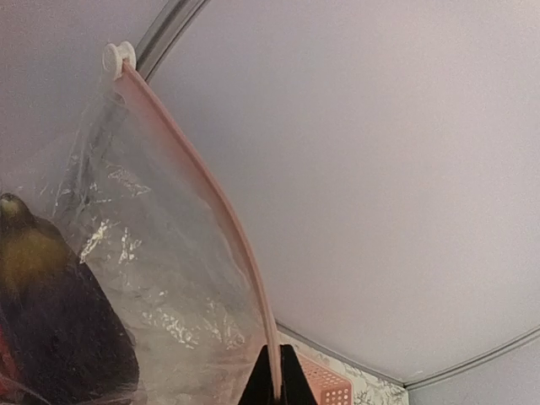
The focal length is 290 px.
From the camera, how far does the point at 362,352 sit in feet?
2.25

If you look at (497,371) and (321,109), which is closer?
(321,109)

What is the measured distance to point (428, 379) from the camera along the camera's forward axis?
818 mm

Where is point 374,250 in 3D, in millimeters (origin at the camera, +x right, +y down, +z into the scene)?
(167, 71, 458)

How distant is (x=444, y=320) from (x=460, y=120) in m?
0.51

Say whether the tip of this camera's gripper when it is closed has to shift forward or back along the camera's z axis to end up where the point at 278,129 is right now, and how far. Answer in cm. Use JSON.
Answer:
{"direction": "forward", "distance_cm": 25.6}

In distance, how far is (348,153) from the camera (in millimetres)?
360

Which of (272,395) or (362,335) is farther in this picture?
(362,335)

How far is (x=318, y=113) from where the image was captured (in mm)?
332

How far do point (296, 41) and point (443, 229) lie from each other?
0.37 metres

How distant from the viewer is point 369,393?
675mm

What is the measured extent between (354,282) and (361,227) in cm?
13.5

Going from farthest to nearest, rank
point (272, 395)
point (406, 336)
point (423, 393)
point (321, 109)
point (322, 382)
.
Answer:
point (423, 393), point (406, 336), point (322, 382), point (321, 109), point (272, 395)

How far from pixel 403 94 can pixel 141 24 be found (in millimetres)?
317

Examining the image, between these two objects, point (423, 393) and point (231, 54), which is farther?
point (423, 393)

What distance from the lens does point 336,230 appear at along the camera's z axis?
437mm

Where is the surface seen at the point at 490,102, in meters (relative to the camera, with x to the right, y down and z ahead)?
(0.289, -0.142, 0.289)

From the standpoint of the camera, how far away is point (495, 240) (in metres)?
0.43

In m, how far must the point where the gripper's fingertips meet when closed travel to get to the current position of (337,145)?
0.30

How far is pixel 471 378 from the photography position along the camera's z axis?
71.4 centimetres

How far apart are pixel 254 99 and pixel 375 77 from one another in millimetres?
149

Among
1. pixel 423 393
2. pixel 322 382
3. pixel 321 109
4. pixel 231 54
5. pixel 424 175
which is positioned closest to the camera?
pixel 231 54

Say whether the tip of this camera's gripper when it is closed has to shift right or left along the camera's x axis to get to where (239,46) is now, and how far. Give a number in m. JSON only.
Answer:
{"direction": "left", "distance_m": 0.042}

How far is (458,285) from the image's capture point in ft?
1.65

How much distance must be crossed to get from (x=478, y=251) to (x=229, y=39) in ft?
1.79

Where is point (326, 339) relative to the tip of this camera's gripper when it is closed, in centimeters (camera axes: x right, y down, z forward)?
(12.7, 27.3, 55.5)

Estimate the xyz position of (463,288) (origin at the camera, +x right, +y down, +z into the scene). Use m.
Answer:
(0.411, 0.176, 0.512)
